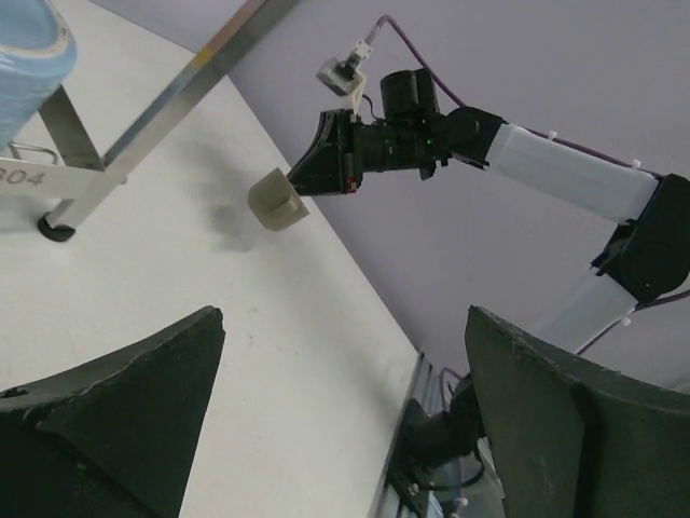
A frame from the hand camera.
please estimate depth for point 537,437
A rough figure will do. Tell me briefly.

About 9 cm.

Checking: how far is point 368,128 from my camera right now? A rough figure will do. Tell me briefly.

That's 52 cm.

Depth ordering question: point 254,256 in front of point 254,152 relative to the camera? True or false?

true

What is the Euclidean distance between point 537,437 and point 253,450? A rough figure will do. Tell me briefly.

I'd say 30 cm.

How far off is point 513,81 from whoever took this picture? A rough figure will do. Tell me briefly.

It's roughly 74 cm from the lens.

